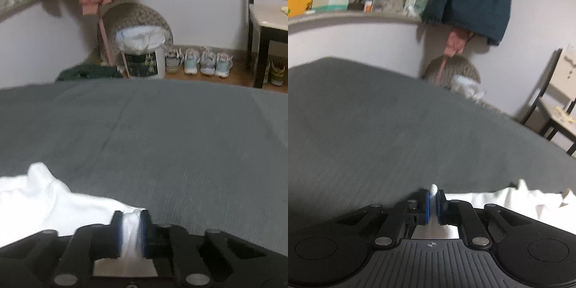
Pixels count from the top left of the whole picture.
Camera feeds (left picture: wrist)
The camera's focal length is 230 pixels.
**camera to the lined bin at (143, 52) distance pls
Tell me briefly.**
Measured from the camera, the lined bin at (143, 52) is 1046 millimeters away.

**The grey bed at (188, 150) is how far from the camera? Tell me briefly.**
Seen from the camera, the grey bed at (188, 150) lies at a depth of 195 millimeters.

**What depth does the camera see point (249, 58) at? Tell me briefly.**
Point (249, 58) sits 1142 millimeters from the camera.

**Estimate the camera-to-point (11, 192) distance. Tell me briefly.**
Relative to the camera, point (11, 192) sits at a depth of 171 millimeters.

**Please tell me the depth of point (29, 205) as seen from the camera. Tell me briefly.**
Point (29, 205) appears at a camera distance of 154 millimeters.

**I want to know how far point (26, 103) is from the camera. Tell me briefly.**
The z-distance from the camera to point (26, 103) is 307 millimeters.

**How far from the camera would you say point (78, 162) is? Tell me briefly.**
Looking through the camera, point (78, 162) is about 206 millimeters away.

